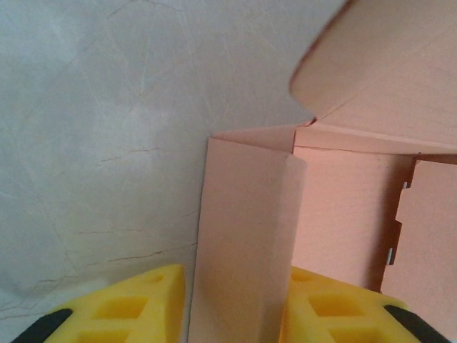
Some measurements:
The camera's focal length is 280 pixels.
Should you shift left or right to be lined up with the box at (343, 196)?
right

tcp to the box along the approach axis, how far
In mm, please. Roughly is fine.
57

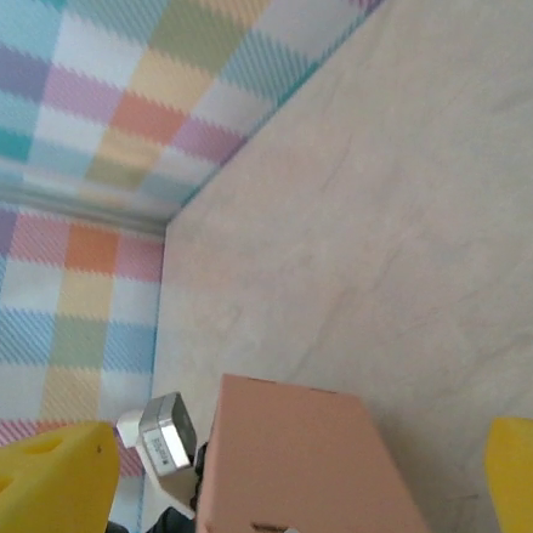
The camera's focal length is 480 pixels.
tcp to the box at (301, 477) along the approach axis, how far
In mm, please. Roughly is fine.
97

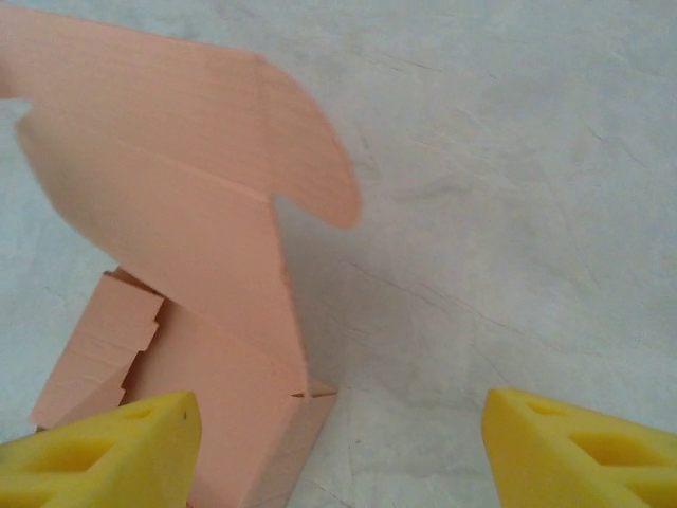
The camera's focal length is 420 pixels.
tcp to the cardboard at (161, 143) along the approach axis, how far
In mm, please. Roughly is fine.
67

